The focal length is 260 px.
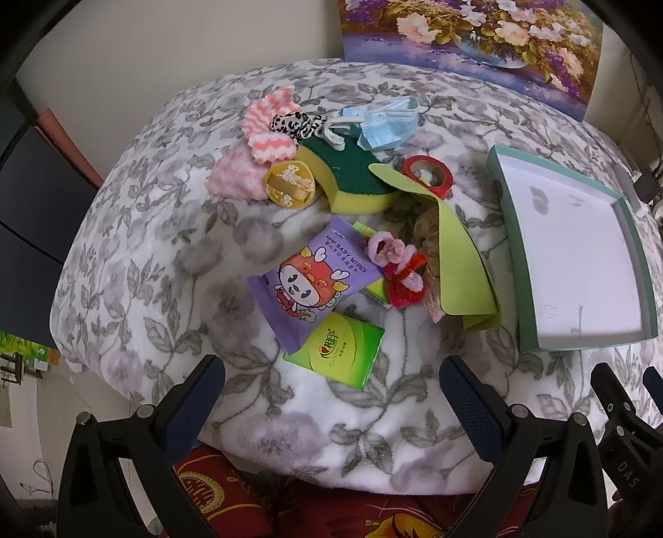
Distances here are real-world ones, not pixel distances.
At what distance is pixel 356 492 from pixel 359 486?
0.034ft

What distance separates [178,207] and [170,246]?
62mm

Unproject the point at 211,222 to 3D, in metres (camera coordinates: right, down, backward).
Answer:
(-0.136, -0.071, -0.264)

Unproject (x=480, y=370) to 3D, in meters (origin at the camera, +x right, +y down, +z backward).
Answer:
(0.124, 0.071, -0.176)

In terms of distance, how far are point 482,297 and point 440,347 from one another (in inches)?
2.20

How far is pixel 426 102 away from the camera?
0.944 ft

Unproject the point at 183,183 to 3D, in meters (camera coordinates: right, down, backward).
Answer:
(-0.209, -0.144, -0.299)

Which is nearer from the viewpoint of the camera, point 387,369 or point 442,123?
point 387,369

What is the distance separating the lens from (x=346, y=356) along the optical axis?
173 millimetres

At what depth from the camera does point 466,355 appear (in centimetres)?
18.3

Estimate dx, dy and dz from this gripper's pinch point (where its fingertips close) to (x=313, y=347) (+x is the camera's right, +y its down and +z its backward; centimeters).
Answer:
(-1.2, 1.1, -4.9)

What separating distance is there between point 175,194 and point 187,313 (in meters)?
0.185

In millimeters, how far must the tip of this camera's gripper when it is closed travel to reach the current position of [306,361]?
54

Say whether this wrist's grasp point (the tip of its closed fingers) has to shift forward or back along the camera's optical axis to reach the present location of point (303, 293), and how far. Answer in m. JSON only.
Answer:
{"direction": "forward", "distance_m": 0.035}

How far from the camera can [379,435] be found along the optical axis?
6.69 inches

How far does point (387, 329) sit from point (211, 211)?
235 millimetres

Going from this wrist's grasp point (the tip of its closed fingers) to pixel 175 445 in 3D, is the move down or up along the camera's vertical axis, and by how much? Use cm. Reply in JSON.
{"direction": "down", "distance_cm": 1.7}

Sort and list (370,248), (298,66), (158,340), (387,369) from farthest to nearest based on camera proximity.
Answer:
(298,66)
(158,340)
(387,369)
(370,248)

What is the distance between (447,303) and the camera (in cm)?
15.7

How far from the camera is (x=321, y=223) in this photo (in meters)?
0.242

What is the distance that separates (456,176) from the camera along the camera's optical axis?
0.805 feet

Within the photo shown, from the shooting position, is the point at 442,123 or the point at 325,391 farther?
the point at 442,123

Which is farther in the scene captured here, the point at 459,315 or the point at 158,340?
the point at 158,340

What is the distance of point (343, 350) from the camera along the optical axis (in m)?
0.175

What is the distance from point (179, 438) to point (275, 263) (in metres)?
0.186

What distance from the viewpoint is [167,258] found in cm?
25.7

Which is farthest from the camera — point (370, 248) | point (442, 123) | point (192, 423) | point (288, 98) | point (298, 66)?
point (298, 66)
